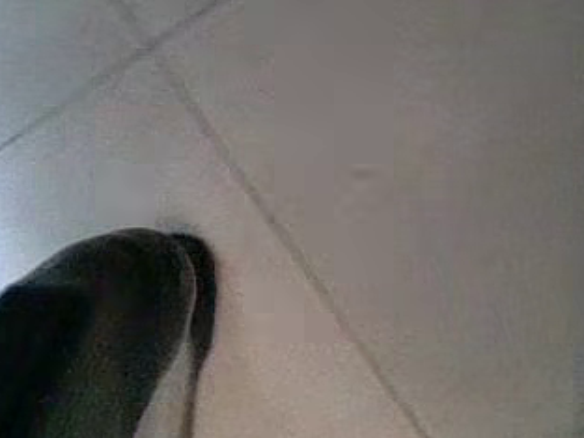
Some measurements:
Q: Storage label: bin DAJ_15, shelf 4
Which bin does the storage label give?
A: Bin DAJ_15
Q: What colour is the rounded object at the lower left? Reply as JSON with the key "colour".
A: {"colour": "black"}
Q: what depth is the floor tiles at (x=353, y=101) at
A: 25 inches.
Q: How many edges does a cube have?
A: A cube has 12 edges.
Q: Find the depth of point (x=435, y=425).
A: 26 inches.
Q: Is it the case that point (x=94, y=254) lies farther from the camera than point (x=428, y=317)?
A: Nope.
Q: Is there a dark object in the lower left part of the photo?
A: Yes, there is a dark object in the lower left.
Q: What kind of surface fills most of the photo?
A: A tiled floor
Q: Give the depth of point (x=286, y=228) relative to the camera.
A: 26 inches.
